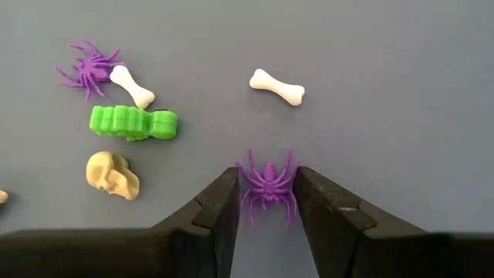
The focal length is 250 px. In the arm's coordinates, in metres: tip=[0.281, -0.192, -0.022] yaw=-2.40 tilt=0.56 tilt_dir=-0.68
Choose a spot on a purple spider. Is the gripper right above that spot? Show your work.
Purple spider: at (268, 179)
Spot straight below the gripper: (269, 180)
Error right in the image ~ -0.001 m
Error up in the image ~ 0.001 m
Image right, in the arm's axes = (cos(yaw), sin(yaw)) = (cos(-2.40), sin(-2.40)) = (-0.737, -0.675)
Image up, in the arm's axes = (-sin(yaw), cos(yaw)) = (0.675, -0.737)
Move = error right * image right + error up * image up = -0.001 * (-0.737, -0.675) + 0.001 * (0.675, -0.737) = (0.001, 0.000) m
Goal = tip + move = (0.281, -0.192) + (0.001, 0.000) = (0.282, -0.192) m
Length of the move = sqrt(0.001**2 + 0.000**2) = 0.001 m
Lined up (within 0.02 m)? 0.001 < 0.02, so yes
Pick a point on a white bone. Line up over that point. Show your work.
White bone: at (277, 87)
Spot straight below the gripper: (269, 180)
Error right in the image ~ 0.004 m
Error up in the image ~ 0.040 m
Image right, in the arm's axes = (cos(yaw), sin(yaw)) = (cos(-2.40), sin(-2.40)) = (-0.737, -0.675)
Image up, in the arm's axes = (-sin(yaw), cos(yaw)) = (0.675, -0.737)
Move = error right * image right + error up * image up = 0.004 * (-0.737, -0.675) + 0.040 * (0.675, -0.737) = (0.024, -0.032) m
Goal = tip + move = (0.281, -0.192) + (0.024, -0.032) = (0.305, -0.224) m
Length of the move = sqrt(0.024**2 + (-0.032)**2) = 0.040 m
Already lined up (within 0.02 m)? 0.040 >= 0.02, so no
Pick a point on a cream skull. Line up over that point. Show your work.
Cream skull: at (113, 174)
Spot straight below the gripper: (269, 180)
Error right in the image ~ -0.061 m
Error up in the image ~ 0.003 m
Image right, in the arm's axes = (cos(yaw), sin(yaw)) = (cos(-2.40), sin(-2.40)) = (-0.737, -0.675)
Image up, in the arm's axes = (-sin(yaw), cos(yaw)) = (0.675, -0.737)
Move = error right * image right + error up * image up = -0.061 * (-0.737, -0.675) + 0.003 * (0.675, -0.737) = (0.047, 0.039) m
Goal = tip + move = (0.281, -0.192) + (0.047, 0.039) = (0.328, -0.153) m
Length of the move = sqrt(0.047**2 + 0.039**2) = 0.061 m
Already lined up (within 0.02 m)? 0.061 >= 0.02, so no
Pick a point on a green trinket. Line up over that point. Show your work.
Green trinket: at (132, 122)
Spot straight below the gripper: (269, 180)
Error right in the image ~ -0.053 m
Error up in the image ~ 0.023 m
Image right, in the arm's axes = (cos(yaw), sin(yaw)) = (cos(-2.40), sin(-2.40)) = (-0.737, -0.675)
Image up, in the arm's axes = (-sin(yaw), cos(yaw)) = (0.675, -0.737)
Move = error right * image right + error up * image up = -0.053 * (-0.737, -0.675) + 0.023 * (0.675, -0.737) = (0.055, 0.019) m
Goal = tip + move = (0.281, -0.192) + (0.055, 0.019) = (0.336, -0.173) m
Length of the move = sqrt(0.055**2 + 0.019**2) = 0.058 m
Already lined up (within 0.02 m)? 0.058 >= 0.02, so no
